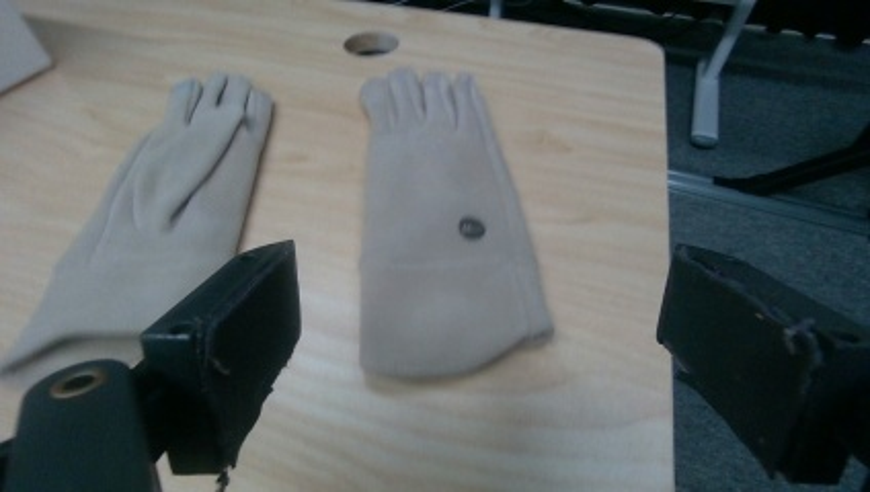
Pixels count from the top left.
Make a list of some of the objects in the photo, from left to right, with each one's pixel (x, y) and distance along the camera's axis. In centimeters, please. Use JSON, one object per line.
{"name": "beige glove", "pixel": [173, 212], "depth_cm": 24.5}
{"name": "beige glove", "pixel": [450, 277], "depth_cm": 21.5}
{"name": "metal chair leg", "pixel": [706, 99], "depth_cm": 134.2}

